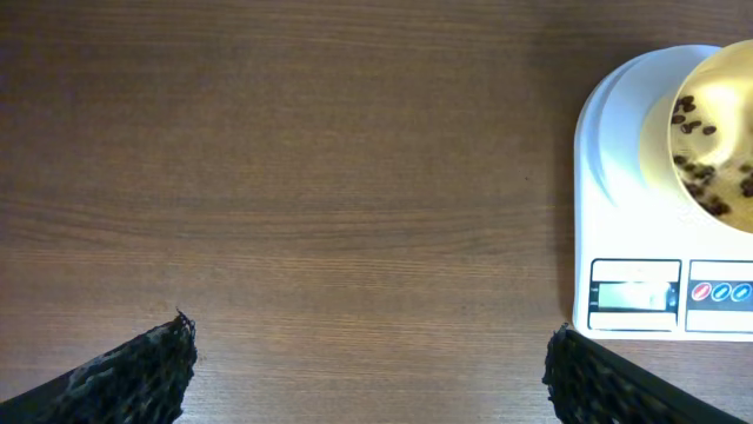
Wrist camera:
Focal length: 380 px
Compared with the fingertips, the scale at (622, 140) sits off to the side by 7.0 inches right.
In the gripper's forward direction, the gap from the tips to the scale at (622, 140) measures 7.7 inches.
